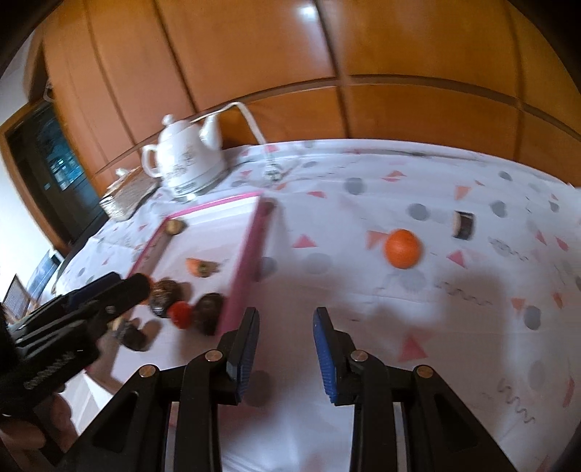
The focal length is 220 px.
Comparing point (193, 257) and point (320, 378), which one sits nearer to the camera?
point (320, 378)

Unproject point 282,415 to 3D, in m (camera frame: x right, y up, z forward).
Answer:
(-0.002, -0.121, 0.135)

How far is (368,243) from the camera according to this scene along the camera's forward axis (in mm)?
241

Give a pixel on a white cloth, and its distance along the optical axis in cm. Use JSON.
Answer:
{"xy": [363, 291], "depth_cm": 20.2}

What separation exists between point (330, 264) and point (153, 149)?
1.589 feet

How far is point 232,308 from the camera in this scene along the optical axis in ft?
0.61

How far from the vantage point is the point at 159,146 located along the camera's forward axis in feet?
1.32

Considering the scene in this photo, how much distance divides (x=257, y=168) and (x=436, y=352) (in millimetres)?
457

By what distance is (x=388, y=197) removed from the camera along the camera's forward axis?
285mm

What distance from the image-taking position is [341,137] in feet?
1.37

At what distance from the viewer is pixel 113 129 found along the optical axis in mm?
623

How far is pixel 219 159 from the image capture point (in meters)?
0.46

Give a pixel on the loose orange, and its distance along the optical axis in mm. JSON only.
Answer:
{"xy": [402, 247], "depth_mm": 193}

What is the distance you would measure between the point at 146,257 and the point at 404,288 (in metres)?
0.35

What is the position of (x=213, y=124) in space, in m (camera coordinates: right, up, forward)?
(-0.149, 0.271, 0.397)

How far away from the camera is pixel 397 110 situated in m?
0.32

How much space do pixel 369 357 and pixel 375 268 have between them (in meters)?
0.15

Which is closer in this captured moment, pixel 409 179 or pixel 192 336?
pixel 192 336

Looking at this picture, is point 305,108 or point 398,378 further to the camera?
point 305,108
